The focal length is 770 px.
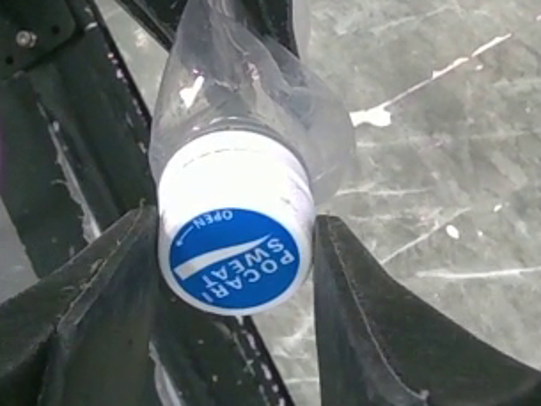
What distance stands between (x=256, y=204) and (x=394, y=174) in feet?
1.079

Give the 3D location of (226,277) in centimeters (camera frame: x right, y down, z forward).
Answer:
(-0.8, 1.4, 14.7)

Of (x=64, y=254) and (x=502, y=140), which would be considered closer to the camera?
(x=502, y=140)

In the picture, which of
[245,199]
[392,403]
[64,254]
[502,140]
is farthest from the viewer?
[64,254]

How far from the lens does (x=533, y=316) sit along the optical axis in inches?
17.44

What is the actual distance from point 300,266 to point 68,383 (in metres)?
0.068

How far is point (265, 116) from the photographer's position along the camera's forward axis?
0.170 metres

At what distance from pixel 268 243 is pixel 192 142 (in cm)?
2.8

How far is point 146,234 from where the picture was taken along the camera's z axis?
13.7 cm

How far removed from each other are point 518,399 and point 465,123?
1.394 feet

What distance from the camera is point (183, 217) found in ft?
0.466

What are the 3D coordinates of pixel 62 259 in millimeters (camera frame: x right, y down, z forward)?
(-138, 37, 515)

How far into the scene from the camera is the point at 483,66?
0.444 metres

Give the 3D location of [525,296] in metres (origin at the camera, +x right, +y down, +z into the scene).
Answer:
(0.145, 0.052, 0.444)

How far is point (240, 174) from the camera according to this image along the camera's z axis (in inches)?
5.73

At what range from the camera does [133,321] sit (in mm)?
125

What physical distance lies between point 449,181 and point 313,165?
0.290 meters

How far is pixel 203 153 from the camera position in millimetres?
152

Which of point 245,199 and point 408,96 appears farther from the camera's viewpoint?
point 408,96

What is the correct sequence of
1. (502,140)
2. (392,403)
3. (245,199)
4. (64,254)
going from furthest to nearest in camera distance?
1. (64,254)
2. (502,140)
3. (245,199)
4. (392,403)

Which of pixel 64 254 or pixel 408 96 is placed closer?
pixel 408 96

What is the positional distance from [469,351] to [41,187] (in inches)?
18.48

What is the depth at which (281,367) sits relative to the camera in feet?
1.587
